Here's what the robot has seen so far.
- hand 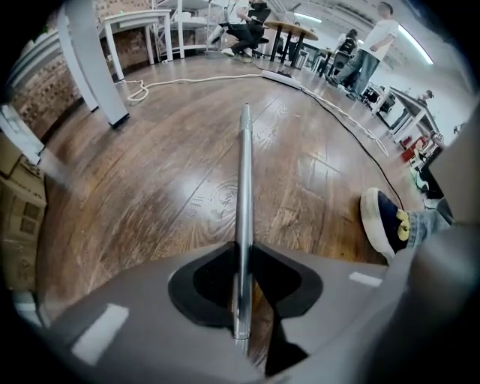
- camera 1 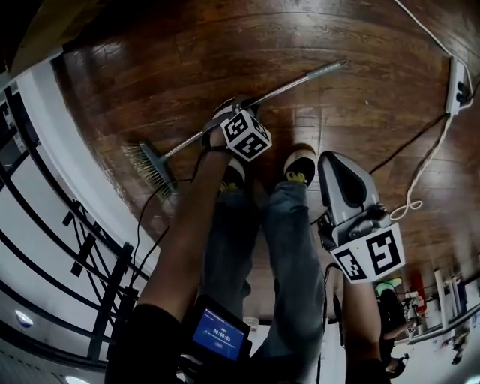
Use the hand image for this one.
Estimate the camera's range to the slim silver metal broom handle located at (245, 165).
Approx. 14.8 centimetres.
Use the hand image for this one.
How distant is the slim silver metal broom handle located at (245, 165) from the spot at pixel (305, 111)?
Approx. 31.0 centimetres.
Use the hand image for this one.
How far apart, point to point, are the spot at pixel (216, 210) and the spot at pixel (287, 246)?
Approx. 9.0 centimetres.
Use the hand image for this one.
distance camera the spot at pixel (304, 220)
Approx. 13.1 centimetres.
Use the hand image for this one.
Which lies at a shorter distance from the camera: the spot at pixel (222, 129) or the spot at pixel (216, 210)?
The spot at pixel (216, 210).
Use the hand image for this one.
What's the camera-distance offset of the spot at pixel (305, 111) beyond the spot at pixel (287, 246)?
Approx. 16.3 centimetres.
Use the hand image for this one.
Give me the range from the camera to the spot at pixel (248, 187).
Approx. 13.9 centimetres.
